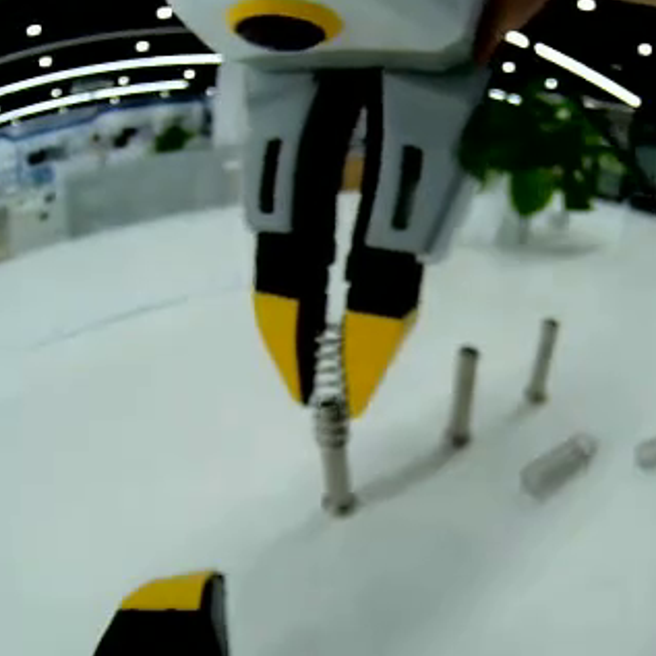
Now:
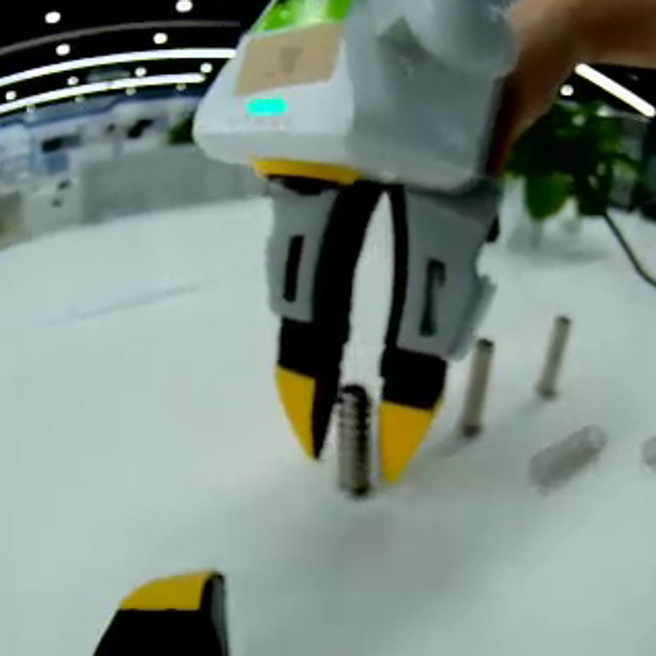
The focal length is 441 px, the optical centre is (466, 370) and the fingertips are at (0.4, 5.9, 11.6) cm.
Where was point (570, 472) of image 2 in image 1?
[562, 480]
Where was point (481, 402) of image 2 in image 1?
[468, 410]
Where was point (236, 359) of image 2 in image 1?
[223, 369]
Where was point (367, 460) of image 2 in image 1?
[347, 472]
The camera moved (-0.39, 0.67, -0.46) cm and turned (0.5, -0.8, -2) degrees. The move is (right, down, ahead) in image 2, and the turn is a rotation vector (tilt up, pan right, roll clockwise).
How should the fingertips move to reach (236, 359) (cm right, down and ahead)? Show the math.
In image 1: (223, 369)
Lens distortion: too large to triangulate
Depth by eye ≈ 29.3 cm
Right of the camera ≈ -16.8 cm
Down from the camera ≈ -0.8 cm
Offset = (right, down, depth) - fingertips = (-16.8, -0.8, 29.3) - (0.4, 5.9, 11.6) = (-17.2, -6.7, 17.7) cm
Between the fingers? no
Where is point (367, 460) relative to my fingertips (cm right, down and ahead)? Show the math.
In image 1: (347, 472)
Lens distortion: too large to triangulate
Depth by eye ≈ 19.5 cm
Right of the camera ≈ -4.5 cm
Down from the camera ≈ 4.1 cm
Offset = (right, down, depth) - fingertips = (-4.5, 4.1, 19.5) - (0.4, 5.9, 11.6) = (-4.9, -1.8, 7.9) cm
Between the fingers? no
